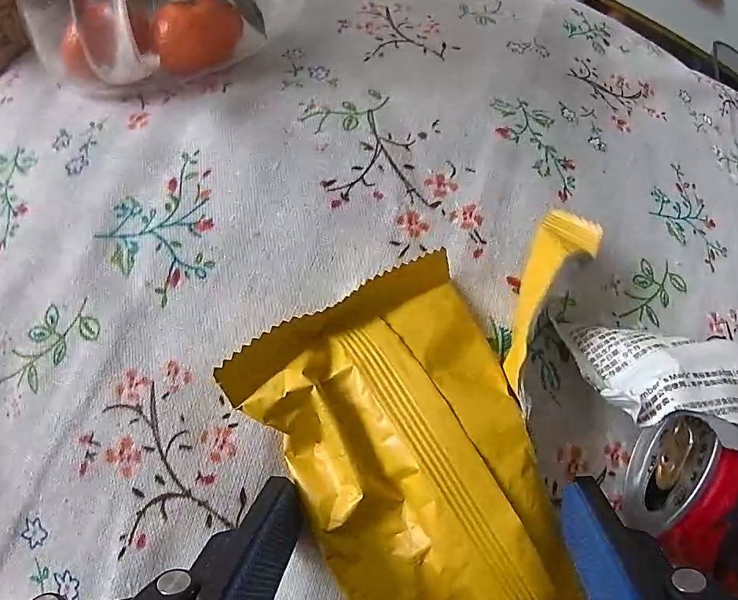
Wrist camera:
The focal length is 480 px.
**Is the floral tablecloth at (56,225) located more distant from the camera compared to the spot at pixel (484,417)? Yes or no? Answer 'N/A' if you can't see it.**
Yes

**which of the spot at pixel (174,112) and the spot at pixel (101,529) does the camera see from farther away**
The spot at pixel (174,112)

**I'd like to know the distance between the spot at pixel (713,342) and the spot at pixel (247,112). (in cm)**
16.4 cm

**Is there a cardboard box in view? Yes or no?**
No

